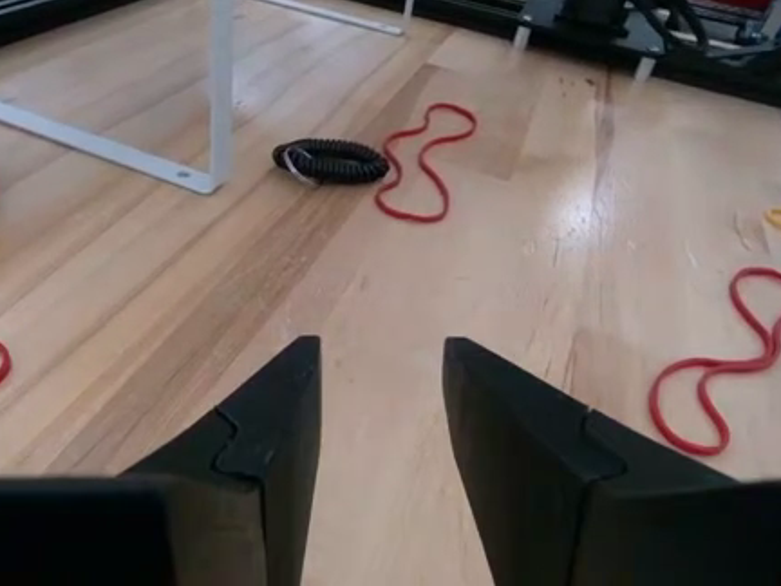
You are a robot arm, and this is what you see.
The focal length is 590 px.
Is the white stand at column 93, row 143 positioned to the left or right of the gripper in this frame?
left
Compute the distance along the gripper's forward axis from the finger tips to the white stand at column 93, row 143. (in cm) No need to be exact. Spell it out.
twenty-one centimetres
